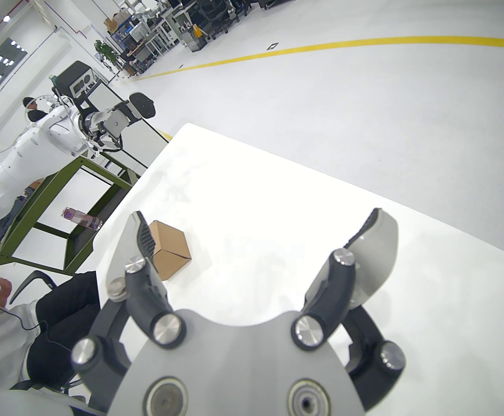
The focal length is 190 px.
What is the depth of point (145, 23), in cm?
346.9
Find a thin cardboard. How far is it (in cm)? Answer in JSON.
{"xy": [172, 253], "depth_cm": 36.5}
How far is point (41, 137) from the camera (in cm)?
39.5
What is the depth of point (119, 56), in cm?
389.0
